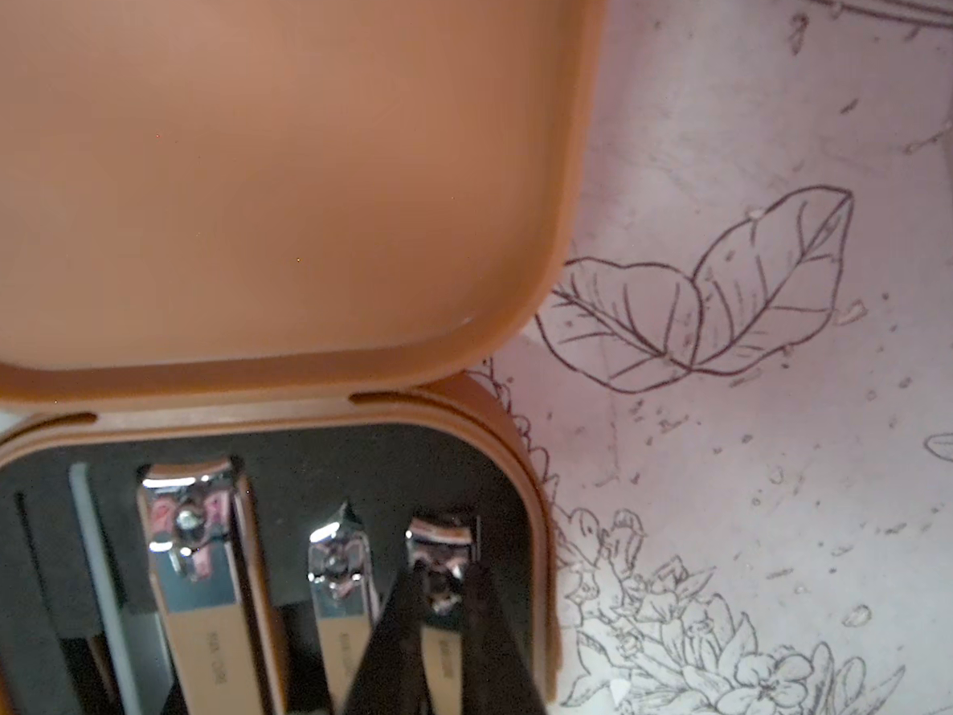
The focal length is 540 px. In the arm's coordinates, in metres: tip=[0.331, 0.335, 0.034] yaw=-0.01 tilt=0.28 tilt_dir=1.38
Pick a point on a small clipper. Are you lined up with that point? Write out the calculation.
Small clipper: pixel (197, 501)
Spot straight below the gripper: (442, 589)
Gap right in the image ≈ -0.042 m
Gap up in the image ≈ 0.017 m
Image right, in the arm's axes = (cos(yaw), sin(yaw)) = (cos(-0.01), sin(-0.01)) = (1.000, -0.010)
Image up, in the arm's axes = (-sin(yaw), cos(yaw)) = (0.010, 1.000)
Move = gap right · image right + gap up · image up = -0.042 · (1.000, -0.010) + 0.017 · (0.010, 1.000) = (-0.042, 0.017) m
New position = tip + move = (0.331, 0.335) + (-0.042, 0.017) = (0.289, 0.352) m
Length of the move = √((-0.042)² + 0.017²) = 0.045 m
Lined up (within 0.02 m)? 0.045 ≥ 0.02, so no
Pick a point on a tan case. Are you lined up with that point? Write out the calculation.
Tan case: pixel (138, 110)
Spot straight below the gripper: (442, 589)
Gap right in the image ≈ -0.041 m
Gap up in the image ≈ 0.077 m
Image right, in the arm's axes = (cos(yaw), sin(yaw)) = (cos(-0.01), sin(-0.01)) = (1.000, -0.010)
Image up, in the arm's axes = (-sin(yaw), cos(yaw)) = (0.010, 1.000)
Move = gap right · image right + gap up · image up = -0.041 · (1.000, -0.010) + 0.077 · (0.010, 1.000) = (-0.040, 0.077) m
New position = tip + move = (0.331, 0.335) + (-0.040, 0.077) = (0.291, 0.412) m
Length of the move = √((-0.040)² + 0.077²) = 0.087 m
Lined up (within 0.02 m)? 0.087 ≥ 0.02, so no
